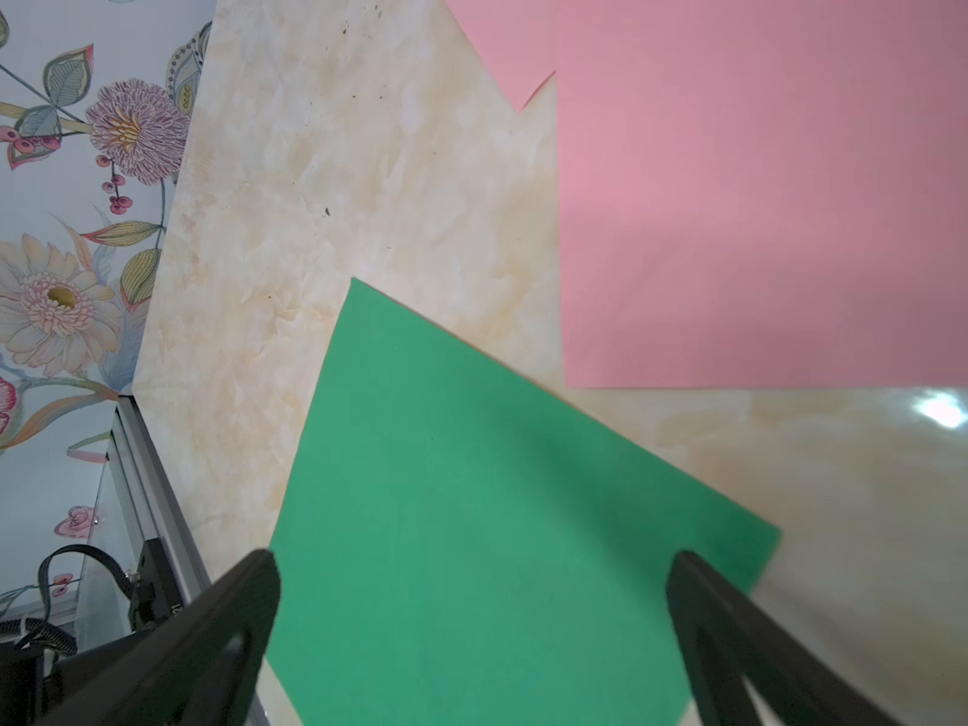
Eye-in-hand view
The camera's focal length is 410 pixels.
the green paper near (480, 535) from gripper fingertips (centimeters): 4.6
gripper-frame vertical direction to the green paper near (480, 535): down
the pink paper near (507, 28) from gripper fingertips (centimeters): 17.4
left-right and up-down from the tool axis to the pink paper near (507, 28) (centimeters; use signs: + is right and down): (1.2, -12.0)
